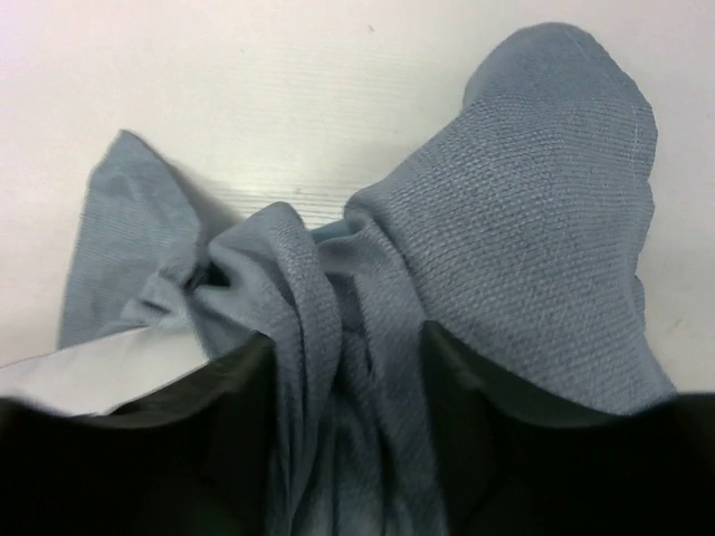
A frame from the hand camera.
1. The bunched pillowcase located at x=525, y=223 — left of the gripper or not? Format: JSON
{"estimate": false}
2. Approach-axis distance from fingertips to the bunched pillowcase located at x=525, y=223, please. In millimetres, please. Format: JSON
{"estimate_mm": 51}
